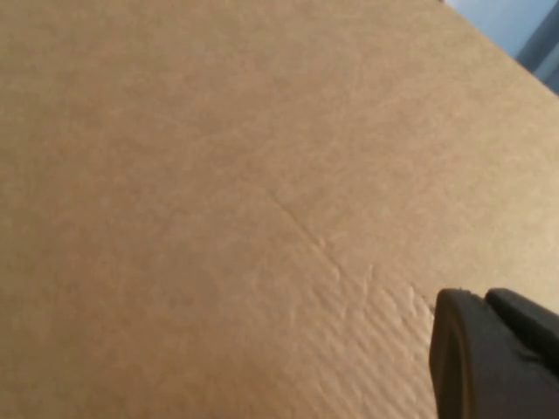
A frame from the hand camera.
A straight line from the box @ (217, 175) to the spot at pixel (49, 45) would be 8 cm long.
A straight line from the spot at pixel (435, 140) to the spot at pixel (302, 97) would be 5 cm long.
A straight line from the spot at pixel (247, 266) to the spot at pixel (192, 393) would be 4 cm long.
